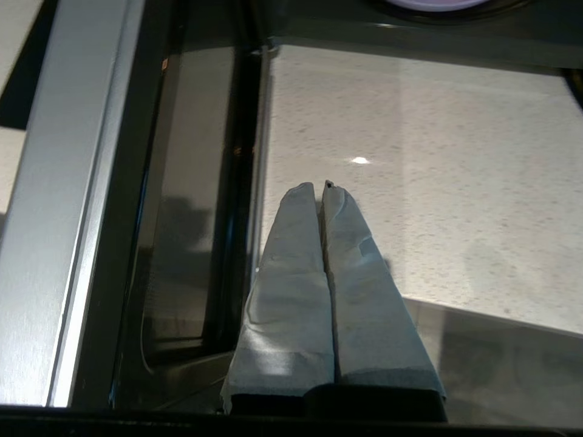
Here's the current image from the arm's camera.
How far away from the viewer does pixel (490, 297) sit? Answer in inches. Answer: Somewhere near 14.7 in.
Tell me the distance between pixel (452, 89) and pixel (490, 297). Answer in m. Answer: About 0.222 m apart.
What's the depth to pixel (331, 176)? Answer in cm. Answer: 41.2 cm from the camera.
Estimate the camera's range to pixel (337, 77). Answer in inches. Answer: Close to 17.4 in.
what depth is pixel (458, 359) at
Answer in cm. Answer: That's 36.3 cm.
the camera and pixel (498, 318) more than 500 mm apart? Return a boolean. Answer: false
